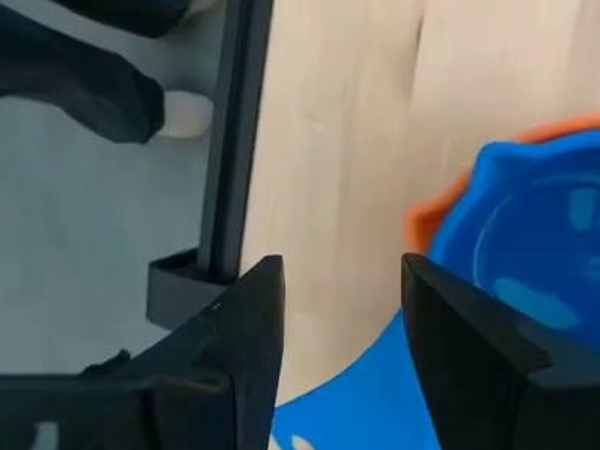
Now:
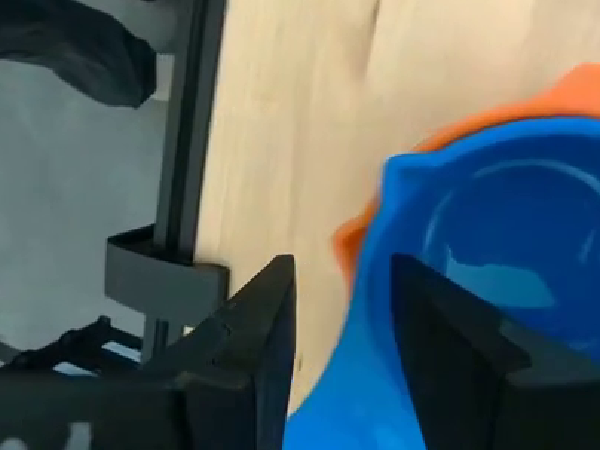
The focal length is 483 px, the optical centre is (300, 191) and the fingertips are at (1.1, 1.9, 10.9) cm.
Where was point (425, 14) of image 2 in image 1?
[468, 33]
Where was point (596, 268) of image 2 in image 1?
out of view
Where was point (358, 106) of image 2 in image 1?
[404, 123]
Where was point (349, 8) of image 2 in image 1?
[393, 29]
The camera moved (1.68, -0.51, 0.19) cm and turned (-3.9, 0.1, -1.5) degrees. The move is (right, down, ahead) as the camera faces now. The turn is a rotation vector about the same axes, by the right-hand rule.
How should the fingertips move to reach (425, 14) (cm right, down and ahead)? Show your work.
Same point in image 1: (468, 33)
Lens distortion: small
Without the rotation = (468, 33) rotated by (3.9, -0.1, 1.5) degrees = (476, 0)
Disparity in x = 476 − 425 = 51 px
Pixels from centre = 476 − 300 = 176 px
Depth = (focal length × move right − pixels from centre × move ahead) / disparity = (483 × 1.68 − 176 × 0.19) / 51 = (811.44 − 33.44) / 51 = 778 / 51 = 15.3 cm
Right of the camera = (x − centre x) × depth / focal length = (425 − 300) × 15.3 / 483 = 4.0 cm
Down from the camera = (y − centre y) × depth / focal length = (14 − 191) × 15.3 / 483 = -5.6 cm
From the fingertips = (right, down, depth) − fingertips = (4.0, -5.6, 15.3) − (1.1, 1.9, 10.9) = (2.9, -7.5, 4.4) cm
Between the fingers? no
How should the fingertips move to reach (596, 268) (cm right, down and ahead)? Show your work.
Same point in image 1: out of view, so can't triangulate
Estimated depth ≈ 13.2 cm
Right of the camera = (x − centre x) × depth / focal length = (596 − 300) × 13.2 / 483 = 8.1 cm
Down from the camera = (y − centre y) × depth / focal length = (268 − 191) × 13.2 / 483 = 2.1 cm
From the fingertips = (right, down, depth) − fingertips = (8.1, 2.1, 13.2) − (1.1, 1.9, 10.9) = (7.0, 0.2, 2.3) cm
Between the fingers? no
